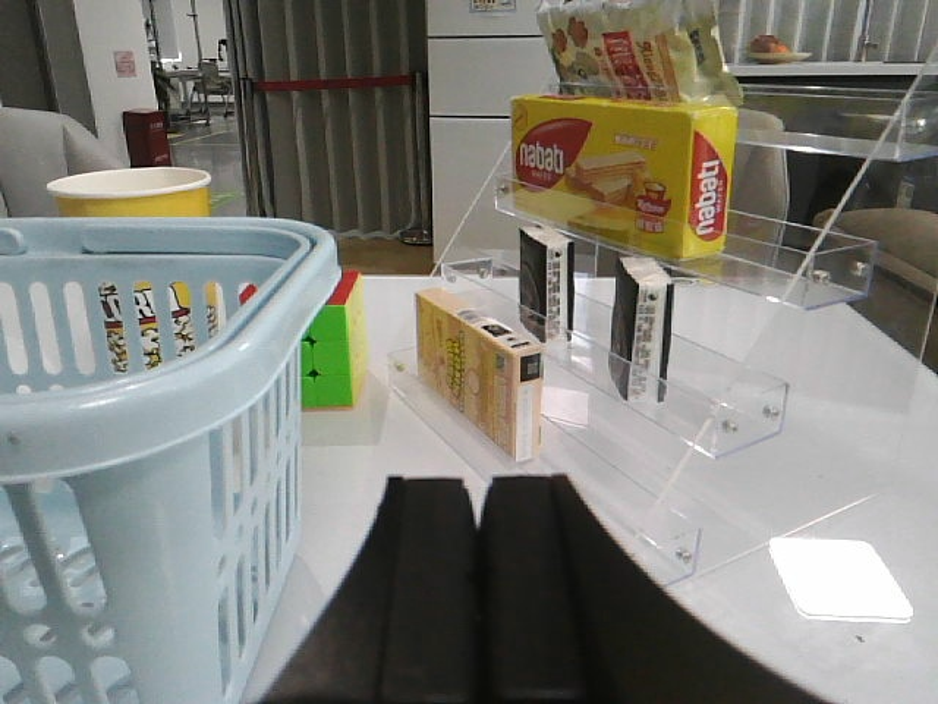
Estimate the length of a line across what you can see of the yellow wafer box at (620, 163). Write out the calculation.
Actual size ≈ 9.2 cm
Edges: (616, 241), (625, 99)
Size in pixels = √((625 − 616)² + (241 − 99)²) = 142 px
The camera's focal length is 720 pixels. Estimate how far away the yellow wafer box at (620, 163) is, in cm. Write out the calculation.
Depth = focal length × actual size / size in pixels = 720 × 9.2 / 142 = 46.6 cm
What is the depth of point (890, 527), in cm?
43.9
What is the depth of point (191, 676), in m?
0.268
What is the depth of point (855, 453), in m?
0.517
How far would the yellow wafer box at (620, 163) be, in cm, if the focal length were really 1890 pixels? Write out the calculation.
Depth = focal length × actual size / size in pixels = 1890 × 9.2 / 142 = 122.5 cm
